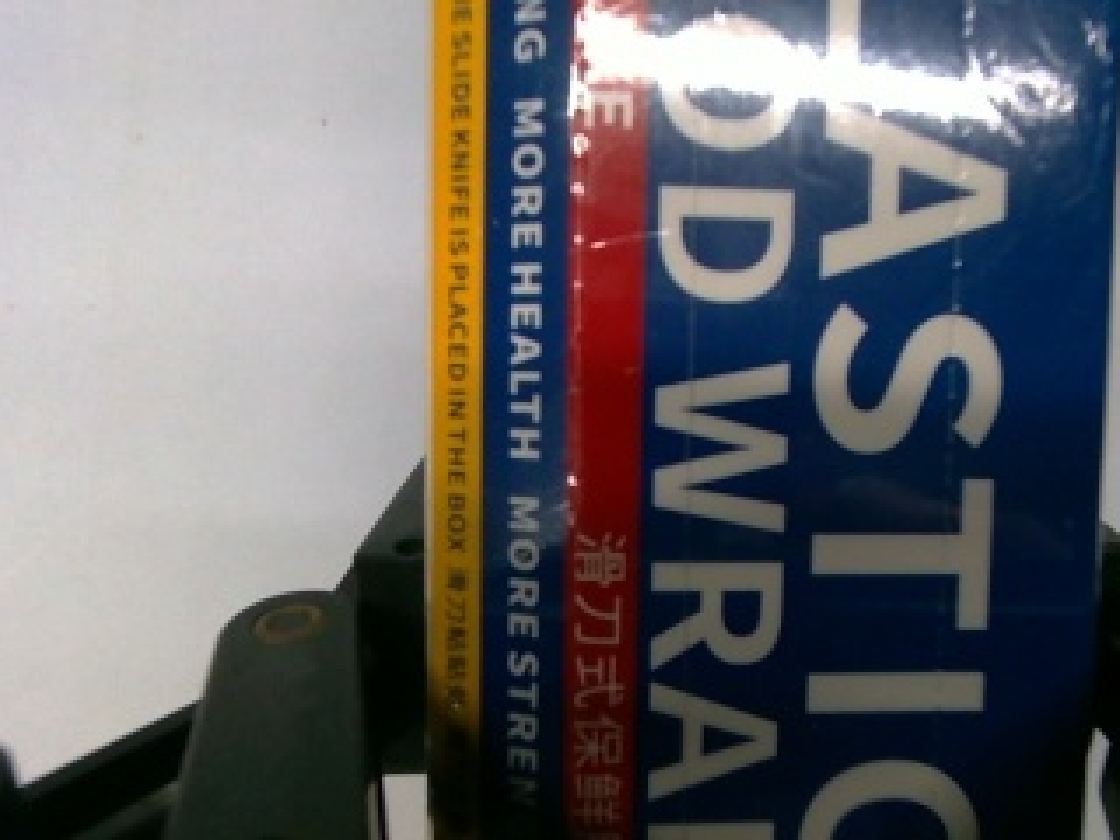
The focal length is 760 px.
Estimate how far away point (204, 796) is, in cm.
4.1
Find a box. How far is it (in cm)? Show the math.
Location: (775, 194)
Opposite edges: (432, 420), (1100, 420)
Apparent size = 1100 - 432 = 668 px
Actual size ≈ 4.4 cm
Distance = focal length × actual size / apparent size = 760 × 4.4 / 668 = 5.0 cm
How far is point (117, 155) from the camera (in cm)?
10.8
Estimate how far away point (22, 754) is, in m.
0.115
